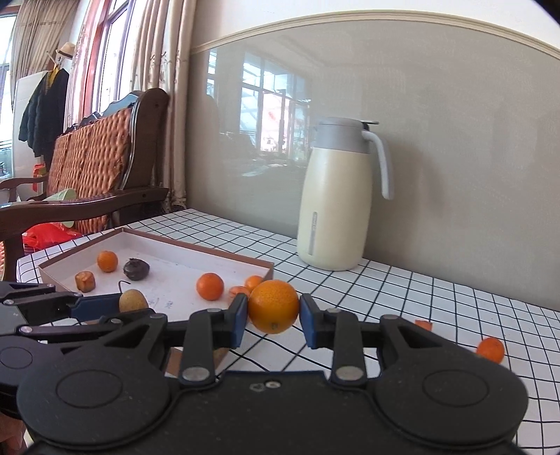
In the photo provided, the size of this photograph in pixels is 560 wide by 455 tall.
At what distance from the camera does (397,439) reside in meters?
0.04

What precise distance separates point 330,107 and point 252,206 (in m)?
0.34

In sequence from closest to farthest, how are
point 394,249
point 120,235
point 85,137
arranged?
point 120,235, point 394,249, point 85,137

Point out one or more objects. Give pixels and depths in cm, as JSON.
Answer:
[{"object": "wooden chair", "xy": [102, 165], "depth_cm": 78.4}, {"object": "box", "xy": [196, 249], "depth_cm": 43.1}]

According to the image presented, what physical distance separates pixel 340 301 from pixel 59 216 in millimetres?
678

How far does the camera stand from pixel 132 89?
2.685 feet

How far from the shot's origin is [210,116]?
740mm

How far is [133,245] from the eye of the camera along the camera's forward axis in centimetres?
48.0

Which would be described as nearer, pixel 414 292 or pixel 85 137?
pixel 414 292

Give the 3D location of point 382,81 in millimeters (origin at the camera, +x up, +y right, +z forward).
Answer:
(333, 230, 451)

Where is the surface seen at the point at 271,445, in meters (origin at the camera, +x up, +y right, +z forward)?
(-0.038, -0.001, 0.037)

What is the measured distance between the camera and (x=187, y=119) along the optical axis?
2.624ft

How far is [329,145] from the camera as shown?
42.5 cm

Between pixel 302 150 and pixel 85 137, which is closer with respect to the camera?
pixel 302 150

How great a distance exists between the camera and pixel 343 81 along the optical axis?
0.50 m

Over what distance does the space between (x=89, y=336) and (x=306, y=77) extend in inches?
25.33

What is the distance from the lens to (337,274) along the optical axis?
1.521 ft

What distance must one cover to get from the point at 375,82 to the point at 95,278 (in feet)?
2.19
